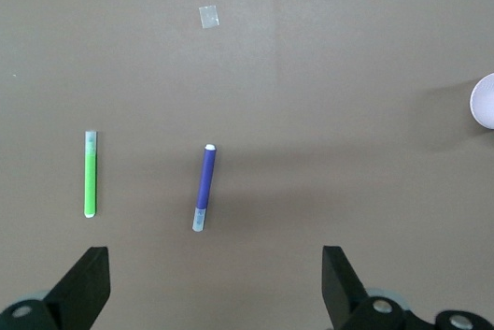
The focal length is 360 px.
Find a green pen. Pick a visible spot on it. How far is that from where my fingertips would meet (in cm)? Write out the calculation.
Where the fingertips would meet: at (216, 255), depth ~ 16.4 cm
Green pen: at (90, 135), depth ~ 53.3 cm
Ahead = object depth - fingertip depth = 53.3 - 16.4 = 36.9 cm
Right of the fingertips ~ -21.0 cm
Down from the fingertips ~ -3.7 cm
Distance = sqrt(ahead**2 + right**2 + down**2) = sqrt(36.9**2 + (-21.0)**2 + (-3.7)**2) = 42.6 cm
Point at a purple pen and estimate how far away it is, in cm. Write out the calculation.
Position in the image: (210, 149)
Edge pixels: (197, 231), (211, 145)
Span in the image = sqrt((211 - 197)**2 + (231 - 145)**2) = 87 px
Physical span ~ 13.4 cm
Depth = focal length * physical span / span in the image = 360 * 13.4 / 87 = 55.4 cm
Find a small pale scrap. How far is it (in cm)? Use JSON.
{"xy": [208, 13], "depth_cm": 50.8}
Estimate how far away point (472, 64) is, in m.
0.502
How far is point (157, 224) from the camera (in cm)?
54.9
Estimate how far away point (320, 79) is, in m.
0.513
